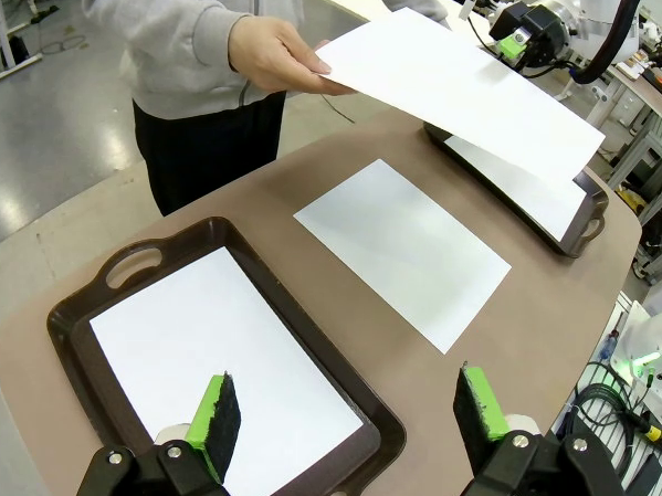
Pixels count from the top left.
Give the depth of pixel (338,292) relative to the camera. Around 53.5 cm
What depth does the camera see pixel (372,241) at? Around 59.1 cm
So how far away from us is pixel (630,156) in this picture? Around 164.8 cm
I need to know which of pixel (30,415) and pixel (10,118) is farther from the camera. Pixel (10,118)
